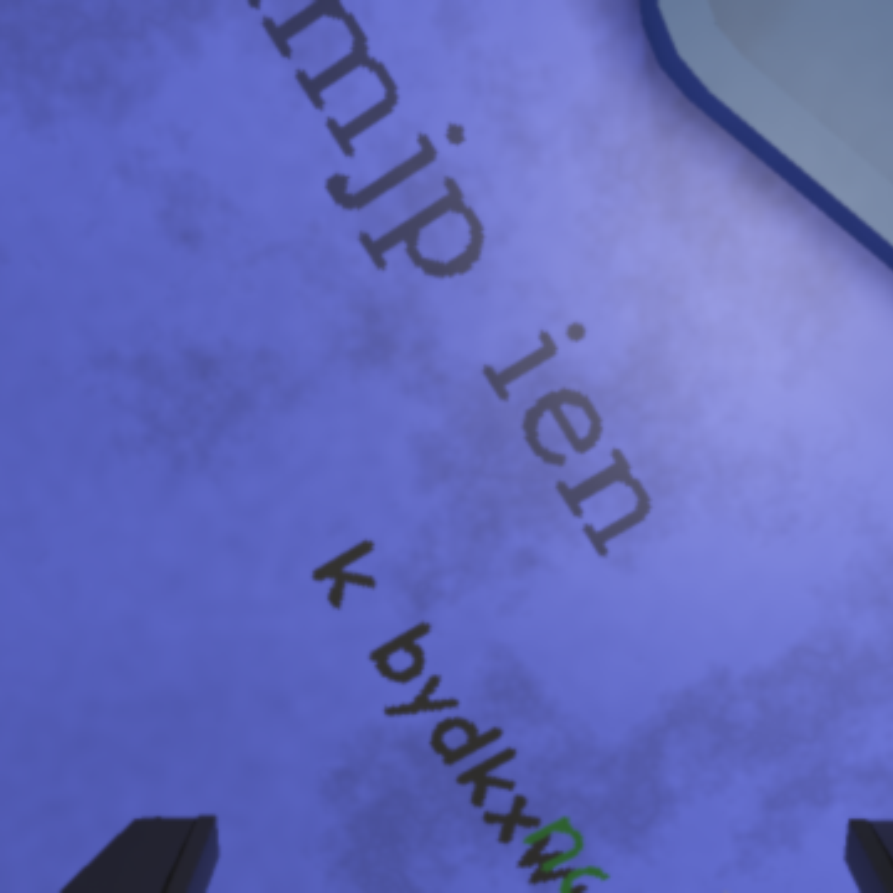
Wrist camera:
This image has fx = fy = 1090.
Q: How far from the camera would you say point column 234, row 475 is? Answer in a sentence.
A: The camera's distance to point column 234, row 475 comes out to 20.6 centimetres.
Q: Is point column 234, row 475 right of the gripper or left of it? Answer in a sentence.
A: Relative to the end effector, point column 234, row 475 falls on the left.
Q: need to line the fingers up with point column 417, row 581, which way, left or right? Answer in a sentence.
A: Relative to my fingers, point column 417, row 581 is on my left.
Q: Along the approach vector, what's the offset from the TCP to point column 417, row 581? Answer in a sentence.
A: The approach depth from the fingertips to point column 417, row 581 is about 8.3 centimetres.
